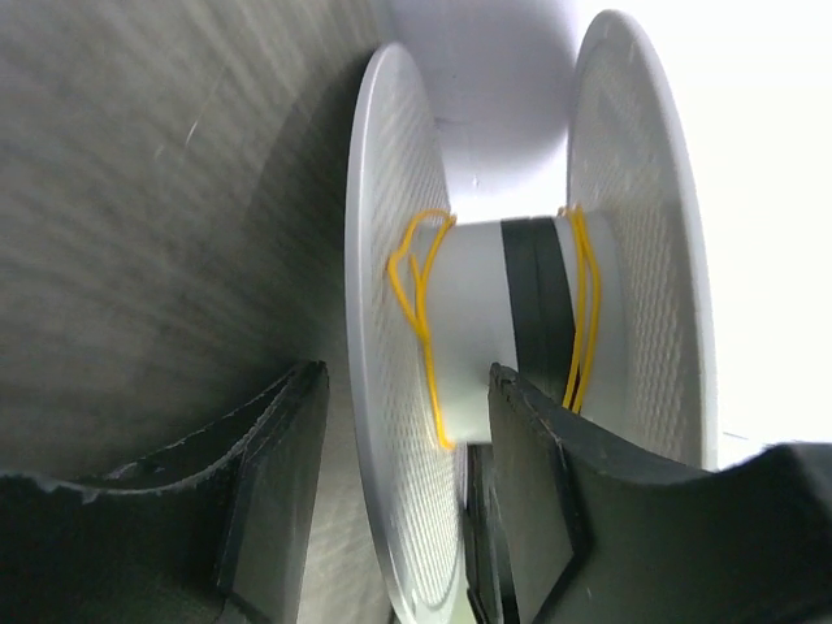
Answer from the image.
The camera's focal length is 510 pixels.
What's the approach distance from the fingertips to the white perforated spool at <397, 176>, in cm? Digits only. 4.6
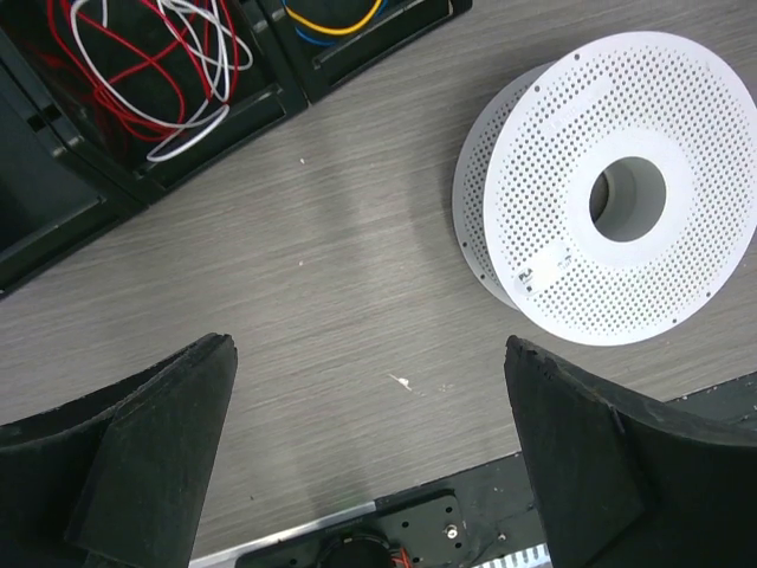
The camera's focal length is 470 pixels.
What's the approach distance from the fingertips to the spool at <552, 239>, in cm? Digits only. 13.0
